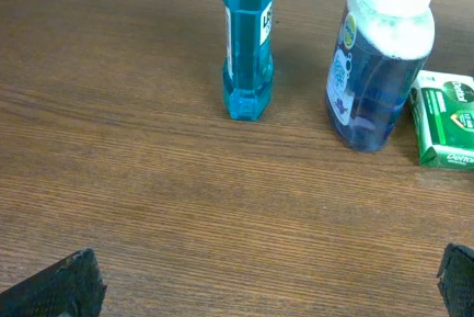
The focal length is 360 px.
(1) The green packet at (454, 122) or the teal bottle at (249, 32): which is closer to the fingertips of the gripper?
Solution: The teal bottle
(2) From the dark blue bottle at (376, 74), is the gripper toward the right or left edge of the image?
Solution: Left
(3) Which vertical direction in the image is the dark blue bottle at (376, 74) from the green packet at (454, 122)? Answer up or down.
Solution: Up
